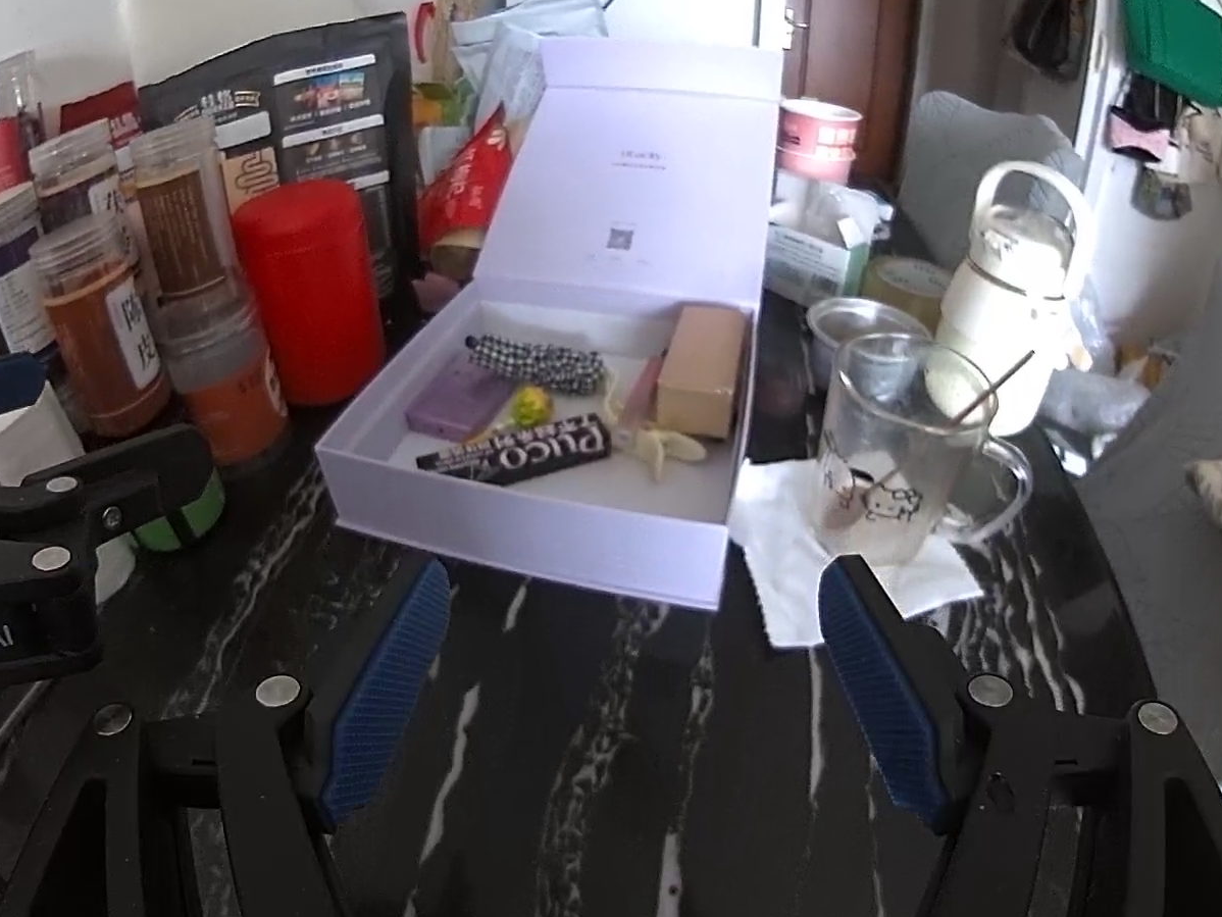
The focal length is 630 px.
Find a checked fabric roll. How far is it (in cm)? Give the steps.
Position in the image: (537, 359)
Opposite edges: (468, 354), (606, 377)
Span in the image = sqrt((606 - 468)**2 + (377 - 354)**2) = 140 px
True span ~ 9.7 cm
Depth = focal length * true span / span in the image = 630 * 9.7 / 140 = 43.6 cm
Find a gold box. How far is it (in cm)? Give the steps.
Position in the image: (700, 371)
Opposite edges: (663, 363), (739, 378)
Span in the image = sqrt((739 - 663)**2 + (378 - 363)**2) = 77 px
True span ~ 4.7 cm
Depth = focal length * true span / span in the image = 630 * 4.7 / 77 = 38.5 cm
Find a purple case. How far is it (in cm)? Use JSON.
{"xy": [455, 402], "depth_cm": 40.9}
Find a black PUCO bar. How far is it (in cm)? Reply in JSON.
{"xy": [517, 457], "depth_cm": 36.8}
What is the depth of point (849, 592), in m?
0.100
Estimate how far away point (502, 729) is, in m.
0.244
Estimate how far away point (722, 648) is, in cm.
28.5
